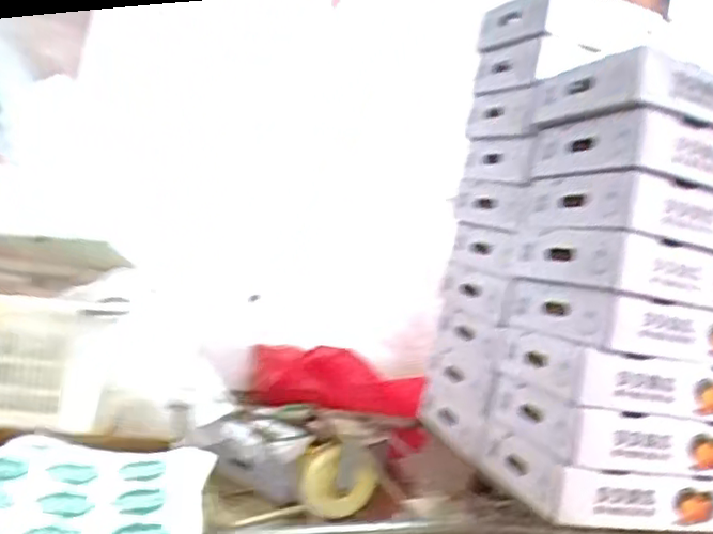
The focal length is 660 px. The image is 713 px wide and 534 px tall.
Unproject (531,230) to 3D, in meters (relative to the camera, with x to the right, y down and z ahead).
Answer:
(0.292, -0.061, 1.084)

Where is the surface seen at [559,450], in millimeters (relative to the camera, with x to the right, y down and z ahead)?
(295, 266, 942)

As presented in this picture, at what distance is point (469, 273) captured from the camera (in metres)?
1.245

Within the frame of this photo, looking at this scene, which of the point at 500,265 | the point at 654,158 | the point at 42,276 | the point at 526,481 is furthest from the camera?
the point at 42,276

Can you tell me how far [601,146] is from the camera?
94.6cm

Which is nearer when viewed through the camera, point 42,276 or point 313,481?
point 313,481

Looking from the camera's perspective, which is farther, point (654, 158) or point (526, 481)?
point (526, 481)

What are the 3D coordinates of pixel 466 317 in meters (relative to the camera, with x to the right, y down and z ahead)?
(0.207, 0.095, 1.230)

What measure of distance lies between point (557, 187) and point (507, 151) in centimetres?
17.5

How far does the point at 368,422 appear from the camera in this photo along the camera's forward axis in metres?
1.264

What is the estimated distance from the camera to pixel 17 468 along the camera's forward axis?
68.9 centimetres

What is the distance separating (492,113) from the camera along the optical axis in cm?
119.8

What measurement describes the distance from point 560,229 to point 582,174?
0.305 ft

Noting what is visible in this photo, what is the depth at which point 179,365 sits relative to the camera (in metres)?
1.156

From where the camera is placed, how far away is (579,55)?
1.073m

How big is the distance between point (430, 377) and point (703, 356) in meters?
0.490

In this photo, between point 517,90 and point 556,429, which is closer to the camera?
point 556,429

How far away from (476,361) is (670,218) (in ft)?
1.404

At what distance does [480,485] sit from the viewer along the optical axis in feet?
4.529

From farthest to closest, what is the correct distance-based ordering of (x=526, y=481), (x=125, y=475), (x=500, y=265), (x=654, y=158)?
(x=500, y=265), (x=526, y=481), (x=654, y=158), (x=125, y=475)

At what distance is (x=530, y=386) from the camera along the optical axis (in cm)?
103.4

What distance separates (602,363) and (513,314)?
0.217 metres

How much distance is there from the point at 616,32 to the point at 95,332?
0.994 metres
